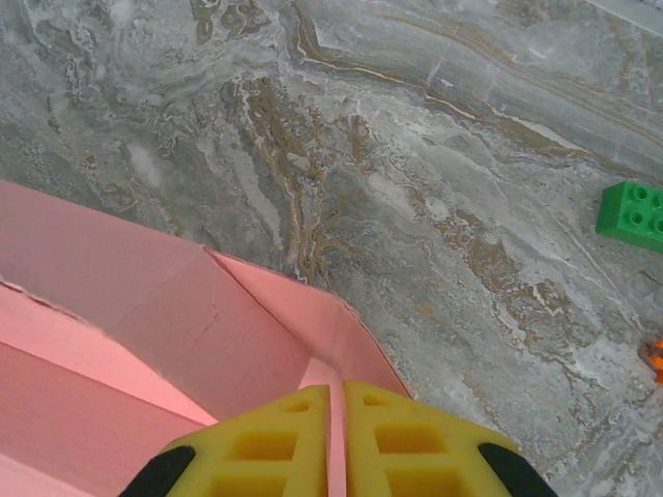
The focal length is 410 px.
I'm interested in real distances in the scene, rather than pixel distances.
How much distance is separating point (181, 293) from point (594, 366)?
257 millimetres

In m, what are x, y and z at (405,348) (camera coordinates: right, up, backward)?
(0.044, -0.061, -0.247)

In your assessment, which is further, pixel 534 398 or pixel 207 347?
pixel 534 398

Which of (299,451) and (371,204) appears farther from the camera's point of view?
(371,204)

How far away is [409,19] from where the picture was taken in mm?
280

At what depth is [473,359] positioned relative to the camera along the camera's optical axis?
9.76 inches

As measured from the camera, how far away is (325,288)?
0.819 ft

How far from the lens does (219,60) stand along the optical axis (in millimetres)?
268

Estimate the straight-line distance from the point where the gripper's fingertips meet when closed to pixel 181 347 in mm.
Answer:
43

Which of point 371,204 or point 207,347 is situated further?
point 371,204

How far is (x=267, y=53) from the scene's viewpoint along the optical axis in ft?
0.887

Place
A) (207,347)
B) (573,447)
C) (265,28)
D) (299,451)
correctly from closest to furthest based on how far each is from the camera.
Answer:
(299,451) < (207,347) < (573,447) < (265,28)

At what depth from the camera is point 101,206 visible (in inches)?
9.82

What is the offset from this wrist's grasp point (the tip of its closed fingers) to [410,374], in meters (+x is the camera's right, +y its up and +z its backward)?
(0.046, -0.041, -0.151)

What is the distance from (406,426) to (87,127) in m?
0.274

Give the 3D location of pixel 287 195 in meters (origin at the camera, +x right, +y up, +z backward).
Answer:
(-0.029, 0.034, -0.257)

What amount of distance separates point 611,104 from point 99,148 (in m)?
0.344

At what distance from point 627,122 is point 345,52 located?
0.200 m

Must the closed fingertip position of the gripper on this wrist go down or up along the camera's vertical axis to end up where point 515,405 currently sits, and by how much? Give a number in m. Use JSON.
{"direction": "down", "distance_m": 0.060}

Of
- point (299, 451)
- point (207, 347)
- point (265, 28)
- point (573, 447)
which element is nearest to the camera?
point (299, 451)

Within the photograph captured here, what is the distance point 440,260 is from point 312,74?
15.0 centimetres

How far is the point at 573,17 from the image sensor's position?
28.7cm

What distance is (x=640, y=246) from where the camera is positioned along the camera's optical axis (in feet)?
0.863

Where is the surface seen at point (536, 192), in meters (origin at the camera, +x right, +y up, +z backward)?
(0.134, 0.038, -0.266)

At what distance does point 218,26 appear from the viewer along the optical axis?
271 mm

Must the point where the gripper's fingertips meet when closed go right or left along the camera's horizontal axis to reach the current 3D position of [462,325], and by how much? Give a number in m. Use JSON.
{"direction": "right", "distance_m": 0.079}
